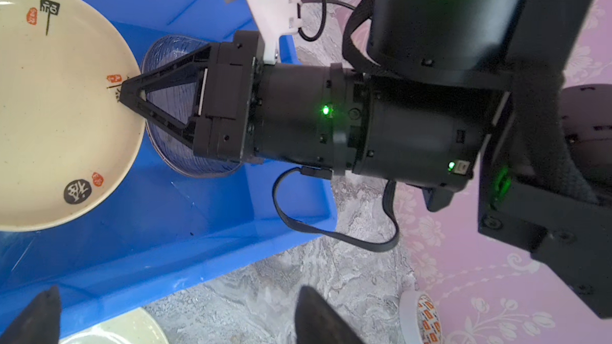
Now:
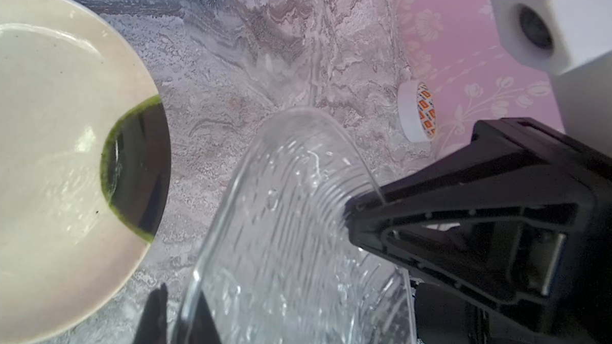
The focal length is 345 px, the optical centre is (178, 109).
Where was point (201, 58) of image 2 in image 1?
[210, 302]
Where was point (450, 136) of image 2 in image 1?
out of view
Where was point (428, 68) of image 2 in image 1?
[434, 271]
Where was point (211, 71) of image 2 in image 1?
[217, 313]
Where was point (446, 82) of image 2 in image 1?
[452, 290]
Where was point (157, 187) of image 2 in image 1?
out of view
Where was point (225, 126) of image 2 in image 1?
out of view
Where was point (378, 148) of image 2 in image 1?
out of view
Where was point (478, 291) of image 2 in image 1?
out of view
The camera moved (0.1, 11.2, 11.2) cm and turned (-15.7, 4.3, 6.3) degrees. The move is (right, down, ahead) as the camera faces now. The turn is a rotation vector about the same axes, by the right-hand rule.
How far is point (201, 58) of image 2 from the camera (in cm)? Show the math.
Match in image 1: (210, 302)
Lens distortion: small, but non-square pixels can throw off triangulation
Depth ≈ 26.4 cm
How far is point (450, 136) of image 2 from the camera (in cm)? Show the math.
Match in image 1: out of view, so can't triangulate
Depth ≈ 61.6 cm
